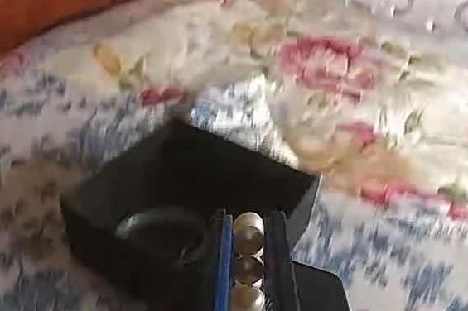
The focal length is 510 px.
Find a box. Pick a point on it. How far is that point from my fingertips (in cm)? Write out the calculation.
Where the fingertips would meet: pixel (252, 242), depth ≈ 12.9 cm
Box: pixel (188, 169), depth ≈ 40.3 cm
Forward = object depth - fingertip depth = 40.3 - 12.9 = 27.4 cm
Right of the fingertips ≈ -4.9 cm
Down from the fingertips ≈ 1.8 cm
Distance = √(forward² + right² + down²) = √(27.4² + (-4.9)² + 1.8²) = 27.9 cm
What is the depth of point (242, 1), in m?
1.493
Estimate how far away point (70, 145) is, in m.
0.439
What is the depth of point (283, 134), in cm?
96.6
